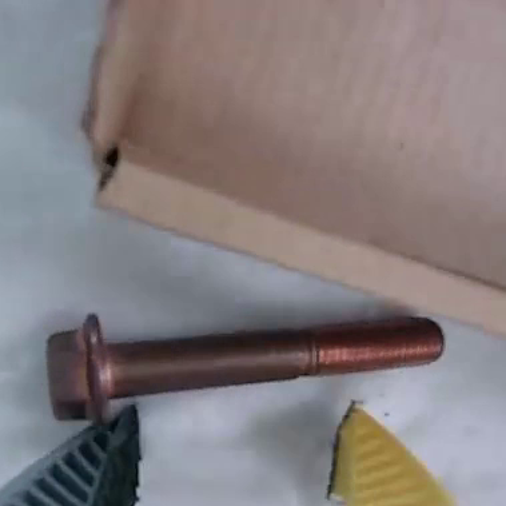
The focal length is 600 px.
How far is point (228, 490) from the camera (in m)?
0.136
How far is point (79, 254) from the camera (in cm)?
12.1
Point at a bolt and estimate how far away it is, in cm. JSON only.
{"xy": [238, 361], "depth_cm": 11.8}
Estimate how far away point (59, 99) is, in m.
0.115
